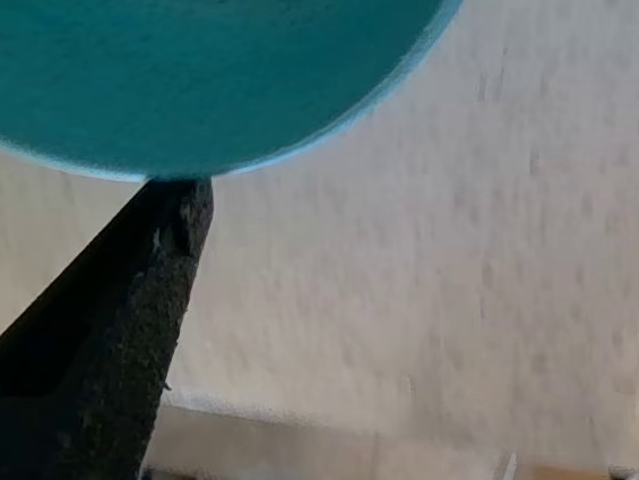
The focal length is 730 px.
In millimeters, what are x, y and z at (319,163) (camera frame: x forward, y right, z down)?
(186, 0, -19)

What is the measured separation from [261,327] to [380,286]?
1.49 inches

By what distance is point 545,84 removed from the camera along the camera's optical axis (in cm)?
16.5

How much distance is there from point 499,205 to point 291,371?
8.1 cm

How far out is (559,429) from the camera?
21.0 centimetres

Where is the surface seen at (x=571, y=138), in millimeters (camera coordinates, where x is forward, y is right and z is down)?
(169, 61, -25)

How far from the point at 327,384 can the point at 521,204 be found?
81 mm

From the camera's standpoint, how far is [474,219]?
18.3 centimetres

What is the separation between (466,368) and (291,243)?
0.06 m

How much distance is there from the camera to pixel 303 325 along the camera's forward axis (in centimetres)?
20.9

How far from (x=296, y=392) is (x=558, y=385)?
0.254 feet

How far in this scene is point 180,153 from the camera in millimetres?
113

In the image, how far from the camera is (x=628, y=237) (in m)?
0.18

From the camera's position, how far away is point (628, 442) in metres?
0.21

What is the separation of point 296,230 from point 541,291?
67 millimetres

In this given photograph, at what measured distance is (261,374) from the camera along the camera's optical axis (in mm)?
222

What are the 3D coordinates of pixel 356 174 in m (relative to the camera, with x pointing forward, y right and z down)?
(0.185, 0.010, -0.017)

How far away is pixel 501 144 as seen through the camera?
17.4 cm
